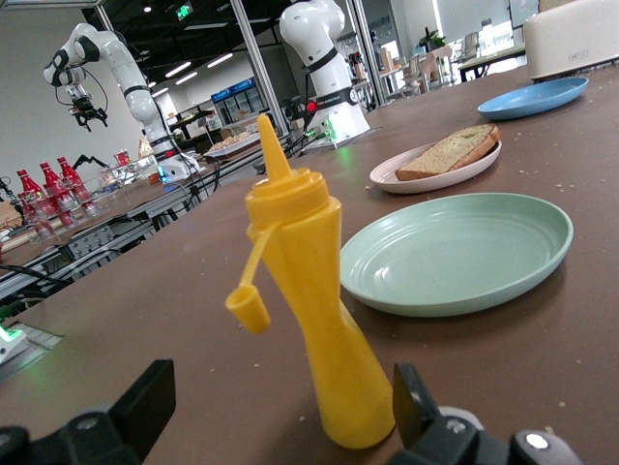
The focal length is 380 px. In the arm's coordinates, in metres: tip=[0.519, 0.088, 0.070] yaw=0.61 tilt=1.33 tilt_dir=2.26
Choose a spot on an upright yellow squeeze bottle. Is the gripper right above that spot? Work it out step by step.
Upright yellow squeeze bottle: at (309, 320)
Spot straight below the gripper: below the image
Offset right in the image ≈ 0.015 m
Offset up in the image ≈ 0.016 m
Image right, in the arm's axes = (cos(yaw), sin(yaw)) = (cos(0.61), sin(0.61)) = (0.820, 0.573)
Image up, in the arm's axes = (-sin(yaw), cos(yaw)) = (-0.573, 0.820)
Move = offset right × image right + offset up × image up = 0.015 × (0.820, 0.573) + 0.016 × (-0.573, 0.820) = (0.003, 0.022) m
Target = tip + move = (0.519, 0.088) + (0.003, 0.022) = (0.522, 0.110) m
Length of the move = √(0.003² + 0.022²) = 0.022 m
Lined up (within 0.02 m)? 0.022 ≥ 0.02, so no
